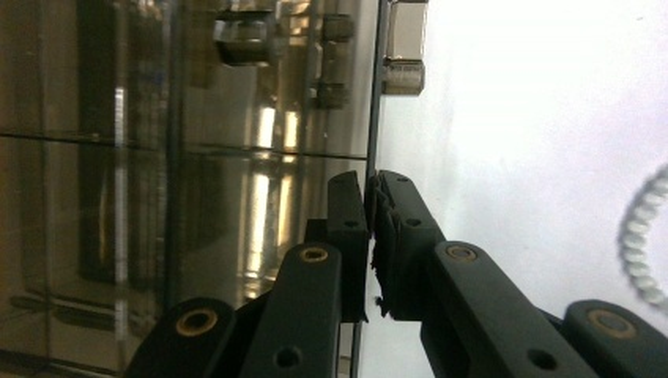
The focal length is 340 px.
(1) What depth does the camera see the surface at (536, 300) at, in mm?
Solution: Approximately 142 millimetres.
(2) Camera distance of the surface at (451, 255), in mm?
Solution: Depth: 71 millimetres.
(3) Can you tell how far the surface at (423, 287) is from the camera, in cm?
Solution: Roughly 7.8 centimetres.
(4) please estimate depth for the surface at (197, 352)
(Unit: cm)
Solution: Estimated at 5.0 centimetres.
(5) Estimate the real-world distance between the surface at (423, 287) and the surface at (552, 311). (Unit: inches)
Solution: It comes to 3.9 inches.
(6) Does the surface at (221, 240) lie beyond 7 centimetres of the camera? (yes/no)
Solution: Yes.
